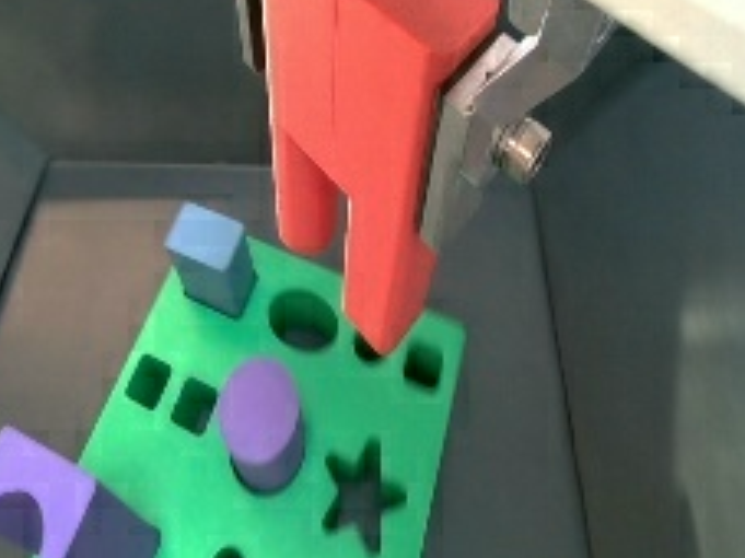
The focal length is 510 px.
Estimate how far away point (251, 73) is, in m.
0.46
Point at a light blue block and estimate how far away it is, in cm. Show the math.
Pixel: (208, 254)
Opposite edges: (169, 236), (255, 279)
Apparent size = √((255 - 169)² + (279 - 236)²) = 96 px
Actual size ≈ 6.8 cm
Depth = focal length × actual size / apparent size = 510 × 6.8 / 96 = 36.1 cm
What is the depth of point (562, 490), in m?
0.38
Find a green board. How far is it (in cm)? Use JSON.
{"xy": [418, 431], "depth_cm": 34.8}
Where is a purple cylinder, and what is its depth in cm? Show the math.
Pixel: (264, 418)
Opposite edges: (218, 426), (303, 426)
Apparent size = 303 - 218 = 85 px
Actual size ≈ 5.1 cm
Depth = focal length × actual size / apparent size = 510 × 5.1 / 85 = 30.6 cm
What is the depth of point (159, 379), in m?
0.40
